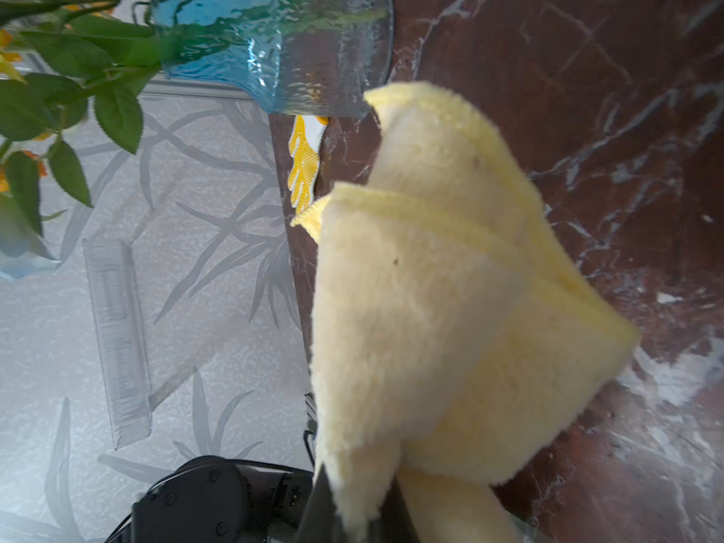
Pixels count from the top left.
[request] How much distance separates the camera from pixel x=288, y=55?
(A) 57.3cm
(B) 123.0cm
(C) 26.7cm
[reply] C
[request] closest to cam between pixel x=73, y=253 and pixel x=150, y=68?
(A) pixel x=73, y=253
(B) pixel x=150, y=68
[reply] B
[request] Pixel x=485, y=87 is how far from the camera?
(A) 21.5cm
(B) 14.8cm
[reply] A
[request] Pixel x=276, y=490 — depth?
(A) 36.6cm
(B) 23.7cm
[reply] B
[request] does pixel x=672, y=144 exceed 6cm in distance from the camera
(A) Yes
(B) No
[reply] A
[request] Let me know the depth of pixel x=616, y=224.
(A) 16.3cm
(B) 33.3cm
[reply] A
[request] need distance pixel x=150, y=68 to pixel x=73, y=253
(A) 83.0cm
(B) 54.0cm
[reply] B
